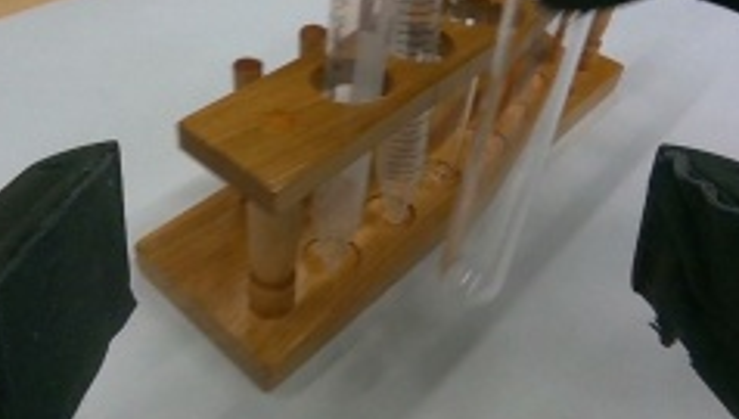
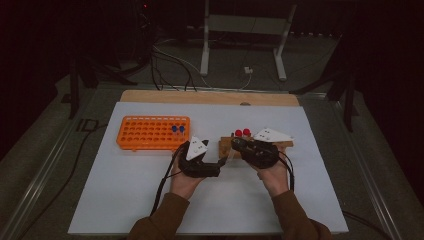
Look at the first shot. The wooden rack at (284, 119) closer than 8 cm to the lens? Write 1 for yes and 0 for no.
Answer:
0
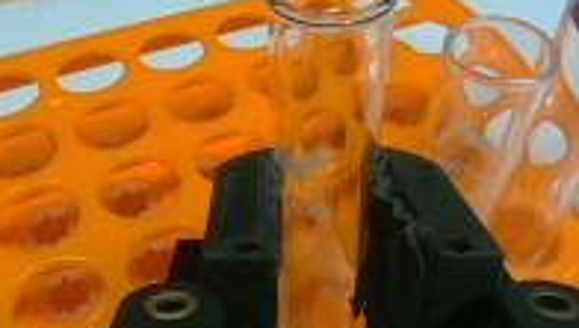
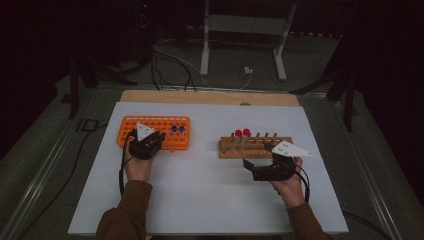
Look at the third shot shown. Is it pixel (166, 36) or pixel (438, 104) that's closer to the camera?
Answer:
That would be pixel (438, 104).
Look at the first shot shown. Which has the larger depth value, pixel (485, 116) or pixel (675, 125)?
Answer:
Pixel (675, 125), by depth.
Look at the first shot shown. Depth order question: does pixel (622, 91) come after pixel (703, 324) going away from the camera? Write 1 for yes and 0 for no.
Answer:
1
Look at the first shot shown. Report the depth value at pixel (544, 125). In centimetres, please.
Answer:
About 13.4 cm from the camera.
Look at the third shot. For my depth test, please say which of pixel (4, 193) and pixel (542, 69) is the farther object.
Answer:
Pixel (4, 193) sits farther back.
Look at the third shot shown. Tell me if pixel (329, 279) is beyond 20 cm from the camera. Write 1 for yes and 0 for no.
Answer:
0
